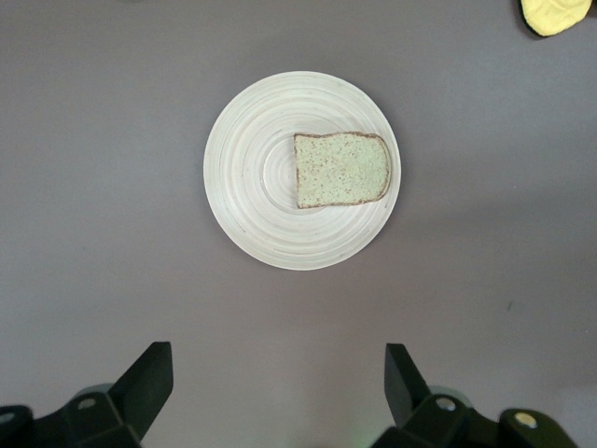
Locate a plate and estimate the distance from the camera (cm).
(247, 187), 59 cm
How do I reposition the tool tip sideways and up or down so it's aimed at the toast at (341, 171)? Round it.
7 cm to the right and 11 cm up
